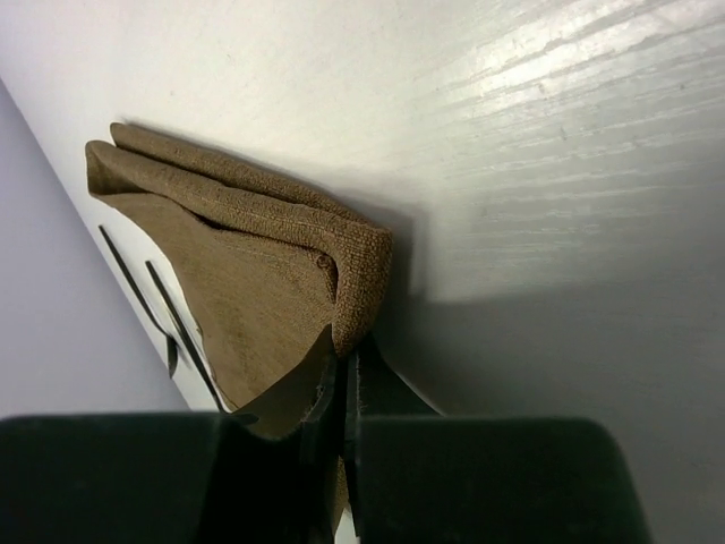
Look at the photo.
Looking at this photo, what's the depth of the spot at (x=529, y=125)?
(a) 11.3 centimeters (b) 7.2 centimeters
b
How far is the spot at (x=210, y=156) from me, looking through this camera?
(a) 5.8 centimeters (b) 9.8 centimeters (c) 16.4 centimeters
c
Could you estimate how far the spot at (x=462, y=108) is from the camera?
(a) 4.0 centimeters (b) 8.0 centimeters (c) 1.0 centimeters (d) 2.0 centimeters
b
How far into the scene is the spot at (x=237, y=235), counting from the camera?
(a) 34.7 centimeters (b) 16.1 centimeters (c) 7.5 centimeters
b
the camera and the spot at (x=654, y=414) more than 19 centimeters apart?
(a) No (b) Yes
a
